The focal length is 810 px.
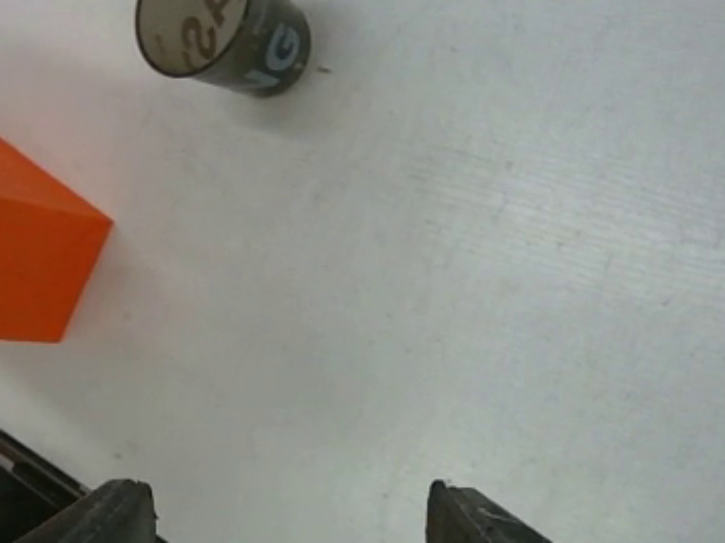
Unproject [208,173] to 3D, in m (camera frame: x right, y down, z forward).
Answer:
(-0.110, -0.069, 0.575)

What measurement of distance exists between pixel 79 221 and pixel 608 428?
1.288ft

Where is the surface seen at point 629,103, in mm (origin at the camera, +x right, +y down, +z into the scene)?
(139, -87, 445)

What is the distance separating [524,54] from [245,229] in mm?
211

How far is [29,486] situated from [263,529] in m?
0.233

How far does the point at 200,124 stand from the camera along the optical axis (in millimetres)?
583

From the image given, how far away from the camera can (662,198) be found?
43.2cm

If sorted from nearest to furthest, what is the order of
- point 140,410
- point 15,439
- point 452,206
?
1. point 452,206
2. point 140,410
3. point 15,439

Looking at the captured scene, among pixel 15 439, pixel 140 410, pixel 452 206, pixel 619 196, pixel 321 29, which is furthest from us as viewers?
pixel 15 439

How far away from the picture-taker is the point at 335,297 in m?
0.517

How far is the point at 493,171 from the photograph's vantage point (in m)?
0.476

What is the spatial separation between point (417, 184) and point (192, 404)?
0.730ft

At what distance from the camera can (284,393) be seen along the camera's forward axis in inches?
20.80

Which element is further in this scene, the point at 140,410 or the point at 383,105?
the point at 140,410

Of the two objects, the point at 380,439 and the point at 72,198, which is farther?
the point at 72,198

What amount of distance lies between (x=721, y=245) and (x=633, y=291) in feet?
0.152

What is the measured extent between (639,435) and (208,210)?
1.046 feet

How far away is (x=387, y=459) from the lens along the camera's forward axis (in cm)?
49.0

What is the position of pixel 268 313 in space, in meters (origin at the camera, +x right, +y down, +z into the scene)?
(-0.064, 0.029, 0.540)

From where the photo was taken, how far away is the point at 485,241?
18.65 inches

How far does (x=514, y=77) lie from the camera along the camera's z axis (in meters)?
0.476

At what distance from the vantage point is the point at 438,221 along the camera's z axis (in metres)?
0.489

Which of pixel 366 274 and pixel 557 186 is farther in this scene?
pixel 366 274
